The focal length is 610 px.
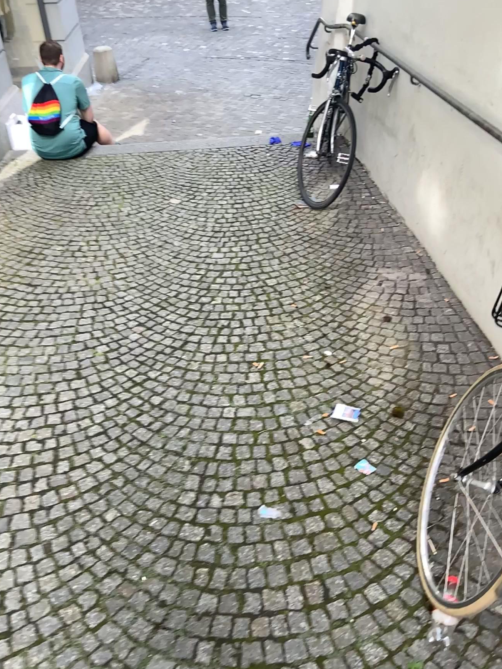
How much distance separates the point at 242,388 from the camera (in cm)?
253

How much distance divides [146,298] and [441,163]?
1.62 metres

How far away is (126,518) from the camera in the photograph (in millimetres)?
1989

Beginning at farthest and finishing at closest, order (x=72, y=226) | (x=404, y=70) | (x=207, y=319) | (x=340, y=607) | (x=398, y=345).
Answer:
1. (x=72, y=226)
2. (x=404, y=70)
3. (x=207, y=319)
4. (x=398, y=345)
5. (x=340, y=607)

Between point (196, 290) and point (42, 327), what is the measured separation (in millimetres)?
786

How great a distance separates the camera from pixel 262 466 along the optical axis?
2.16 metres

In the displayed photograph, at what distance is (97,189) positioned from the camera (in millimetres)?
4498

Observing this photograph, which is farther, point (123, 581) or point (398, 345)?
point (398, 345)

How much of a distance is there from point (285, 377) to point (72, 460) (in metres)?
0.91

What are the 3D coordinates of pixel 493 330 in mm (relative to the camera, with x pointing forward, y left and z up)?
(2489, -983, 16)

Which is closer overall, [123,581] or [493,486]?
[123,581]

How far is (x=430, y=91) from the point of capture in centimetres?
308

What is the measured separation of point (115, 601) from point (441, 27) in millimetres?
2796

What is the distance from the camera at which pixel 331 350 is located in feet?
8.89

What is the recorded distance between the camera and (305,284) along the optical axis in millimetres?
3217

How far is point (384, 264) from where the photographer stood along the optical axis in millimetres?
3332

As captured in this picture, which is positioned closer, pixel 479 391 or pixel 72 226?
pixel 479 391

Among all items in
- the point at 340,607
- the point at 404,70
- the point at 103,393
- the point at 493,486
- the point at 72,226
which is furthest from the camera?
the point at 72,226

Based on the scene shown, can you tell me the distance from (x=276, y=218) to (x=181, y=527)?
2.43 meters

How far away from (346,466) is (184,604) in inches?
28.4

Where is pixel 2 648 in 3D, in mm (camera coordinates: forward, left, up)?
(1656, 667, -842)

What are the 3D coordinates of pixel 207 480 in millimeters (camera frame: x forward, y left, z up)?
(2118, 149, -503)

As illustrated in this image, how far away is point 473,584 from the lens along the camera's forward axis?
1.73 m
